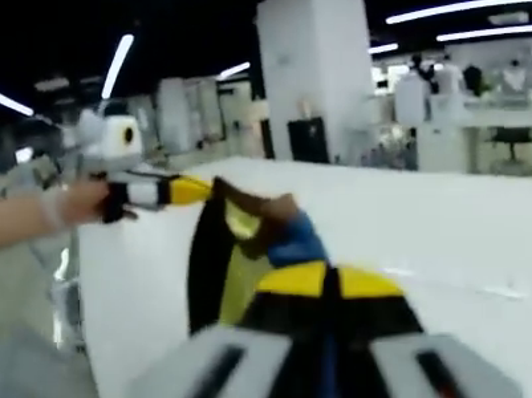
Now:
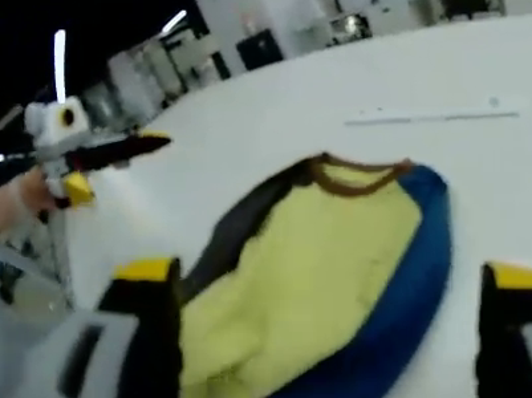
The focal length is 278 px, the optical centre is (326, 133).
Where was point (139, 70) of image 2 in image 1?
[187, 102]
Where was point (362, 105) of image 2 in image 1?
[399, 253]
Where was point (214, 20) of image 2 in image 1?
[273, 88]
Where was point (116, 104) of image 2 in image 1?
[155, 123]
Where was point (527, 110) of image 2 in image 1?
[530, 296]
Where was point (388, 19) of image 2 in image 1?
[436, 140]
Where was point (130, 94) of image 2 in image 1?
[171, 121]
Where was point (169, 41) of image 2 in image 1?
[223, 86]
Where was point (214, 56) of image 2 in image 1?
[262, 122]
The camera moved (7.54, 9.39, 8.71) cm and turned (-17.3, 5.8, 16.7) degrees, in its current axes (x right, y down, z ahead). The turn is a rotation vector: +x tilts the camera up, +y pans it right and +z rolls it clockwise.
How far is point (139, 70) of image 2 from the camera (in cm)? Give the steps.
Match in image 1: (187, 102)
Lens distortion: too large to triangulate
Estimated depth: about 523.0 cm
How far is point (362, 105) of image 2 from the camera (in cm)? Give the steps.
Match in image 1: (399, 253)
Lens distortion: too large to triangulate
Estimated depth: about 53.6 cm
